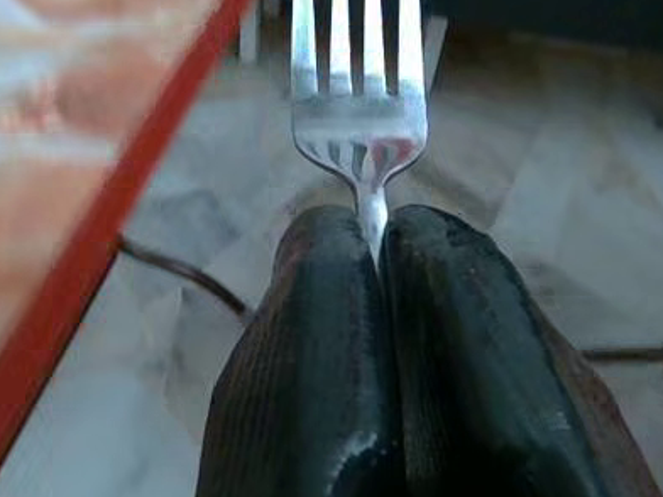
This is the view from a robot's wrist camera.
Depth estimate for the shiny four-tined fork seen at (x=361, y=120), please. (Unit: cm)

11.4

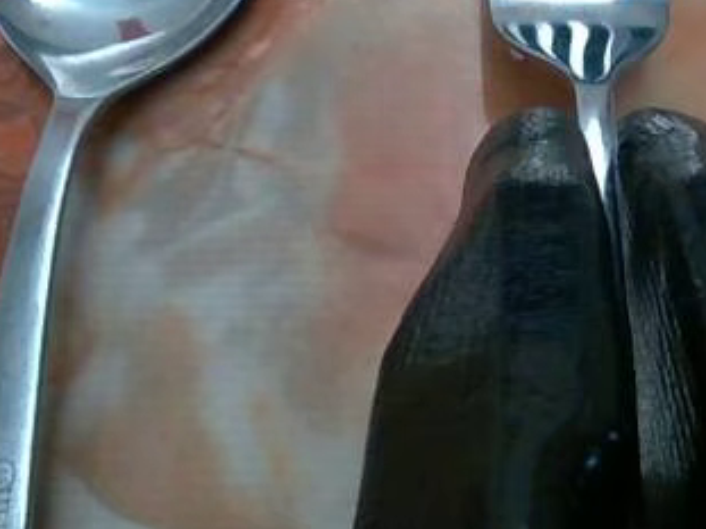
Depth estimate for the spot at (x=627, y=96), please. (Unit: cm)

12.0

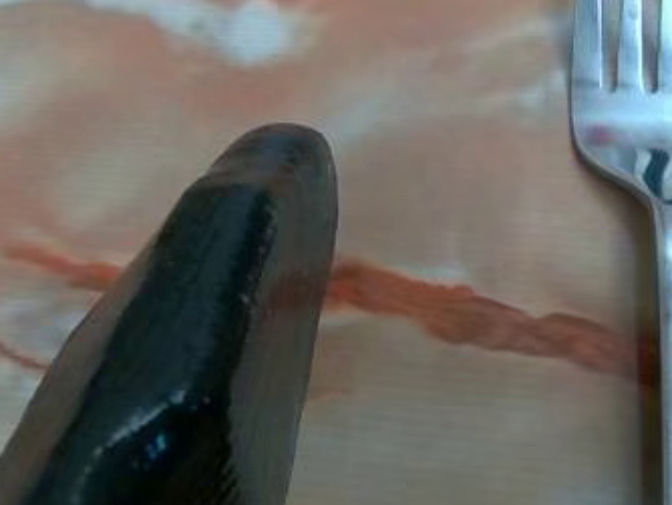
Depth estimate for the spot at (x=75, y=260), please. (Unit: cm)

12.1

